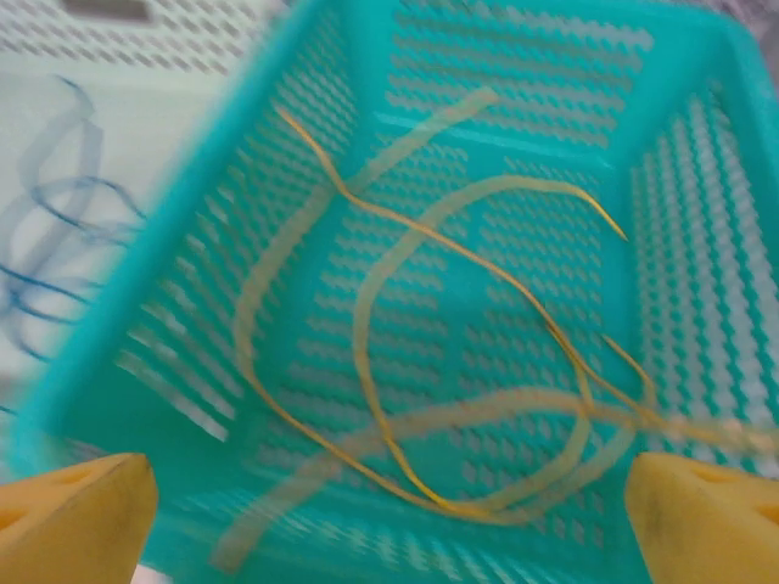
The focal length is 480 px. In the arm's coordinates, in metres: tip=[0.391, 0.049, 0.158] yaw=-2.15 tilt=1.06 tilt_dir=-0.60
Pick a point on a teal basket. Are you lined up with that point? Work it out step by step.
Teal basket: at (158, 327)
Where the gripper would land, going straight down: (382, 544)
Gap right in the image ≈ -0.086 m
Gap up in the image ≈ 0.071 m
Image right, in the arm's axes = (cos(yaw), sin(yaw)) = (cos(-2.15), sin(-2.15)) = (-0.547, -0.837)
Image up, in the arm's axes = (-sin(yaw), cos(yaw)) = (0.837, -0.547)
Move = gap right × image right + gap up × image up = -0.086 × (-0.547, -0.837) + 0.071 × (0.837, -0.547) = (0.106, 0.033) m
Target = tip + move = (0.391, 0.049) + (0.106, 0.033) = (0.497, 0.082) m
Distance to move = √(0.106² + 0.033²) = 0.111 m
Lined up (within 0.02 m)? 0.111 ≥ 0.02, so no
